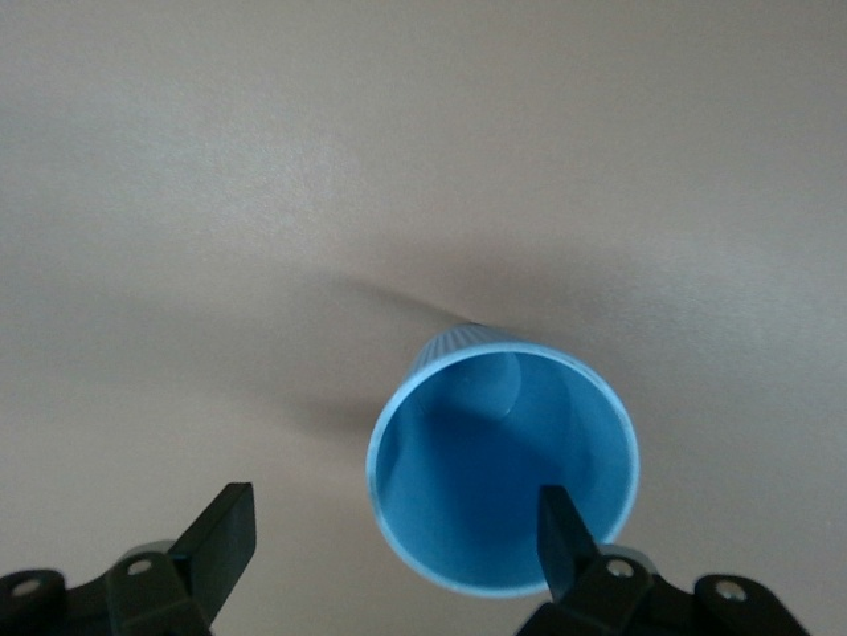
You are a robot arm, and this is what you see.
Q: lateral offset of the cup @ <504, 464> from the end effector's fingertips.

4.5 cm to the right

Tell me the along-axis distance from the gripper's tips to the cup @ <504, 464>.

Roughly 6.7 cm

